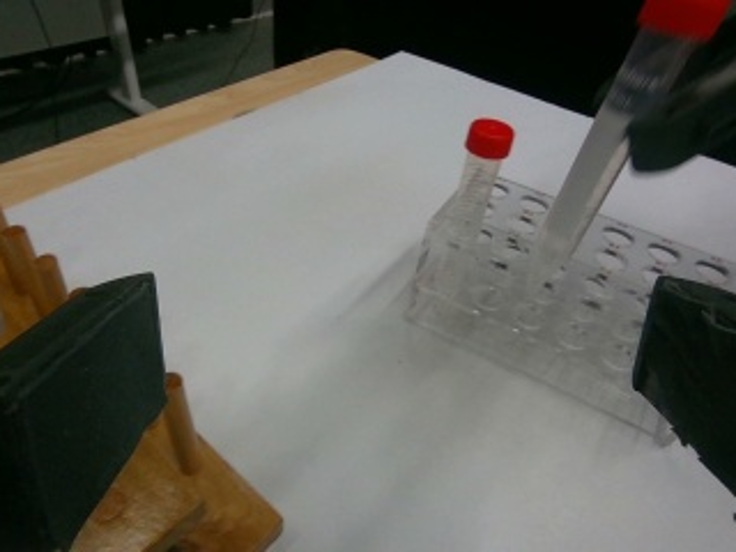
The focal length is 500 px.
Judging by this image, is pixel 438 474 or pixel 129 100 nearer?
pixel 438 474

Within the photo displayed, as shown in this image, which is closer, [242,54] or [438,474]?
[438,474]

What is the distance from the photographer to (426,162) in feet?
1.486

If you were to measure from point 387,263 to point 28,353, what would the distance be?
0.292 metres

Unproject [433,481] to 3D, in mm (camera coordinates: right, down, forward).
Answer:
(31, 96, 235)

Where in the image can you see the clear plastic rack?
(599, 334)

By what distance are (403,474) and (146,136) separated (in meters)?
0.404

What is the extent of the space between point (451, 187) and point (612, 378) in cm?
21.6

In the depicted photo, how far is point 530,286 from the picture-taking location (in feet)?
0.825

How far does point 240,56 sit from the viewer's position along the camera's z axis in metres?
2.197

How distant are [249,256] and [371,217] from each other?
100 millimetres

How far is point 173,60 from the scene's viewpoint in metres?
2.108

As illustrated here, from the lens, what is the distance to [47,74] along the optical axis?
189.4cm

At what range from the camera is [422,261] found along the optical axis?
0.903ft

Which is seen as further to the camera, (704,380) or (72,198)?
(72,198)

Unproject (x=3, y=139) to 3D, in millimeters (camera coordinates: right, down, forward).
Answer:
(-1158, -435, 1537)

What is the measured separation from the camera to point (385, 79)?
0.584 metres

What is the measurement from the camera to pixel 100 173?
1.278 ft
